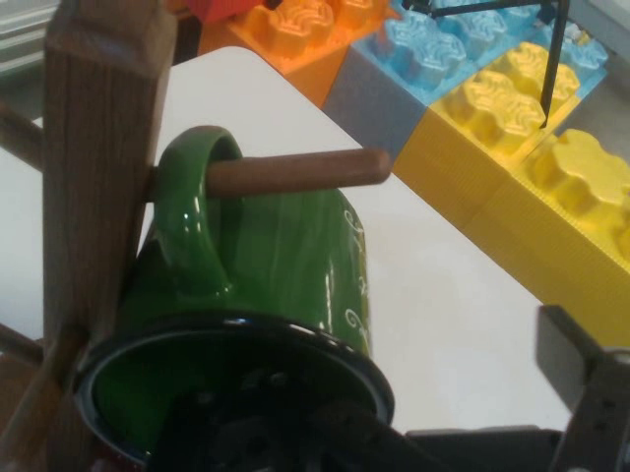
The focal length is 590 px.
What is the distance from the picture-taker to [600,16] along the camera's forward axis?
110.8 cm

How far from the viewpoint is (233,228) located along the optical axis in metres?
0.174

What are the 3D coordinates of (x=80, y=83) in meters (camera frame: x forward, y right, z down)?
(0.129, -0.050, -0.033)

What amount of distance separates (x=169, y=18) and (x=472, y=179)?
76.3 cm

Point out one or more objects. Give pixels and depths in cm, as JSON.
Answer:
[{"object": "mug tree", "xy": [94, 196], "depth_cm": 15.2}, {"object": "green mug", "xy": [267, 265], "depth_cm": 16.8}]

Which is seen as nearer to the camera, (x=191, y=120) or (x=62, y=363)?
(x=62, y=363)

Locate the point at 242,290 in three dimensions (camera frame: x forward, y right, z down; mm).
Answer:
(160, -20, 15)

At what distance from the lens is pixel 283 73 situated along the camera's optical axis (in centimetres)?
79.1

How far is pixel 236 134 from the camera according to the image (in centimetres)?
54.6

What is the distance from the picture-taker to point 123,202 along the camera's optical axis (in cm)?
15.3

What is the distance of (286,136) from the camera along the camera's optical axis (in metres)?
0.566

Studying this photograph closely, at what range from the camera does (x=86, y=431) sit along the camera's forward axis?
259 millimetres

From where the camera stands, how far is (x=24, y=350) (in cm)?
23.8

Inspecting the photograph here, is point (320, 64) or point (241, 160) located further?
point (320, 64)

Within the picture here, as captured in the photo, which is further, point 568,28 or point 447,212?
point 568,28

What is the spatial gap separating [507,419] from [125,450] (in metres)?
0.344

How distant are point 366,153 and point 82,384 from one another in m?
0.101

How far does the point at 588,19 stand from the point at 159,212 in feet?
3.883
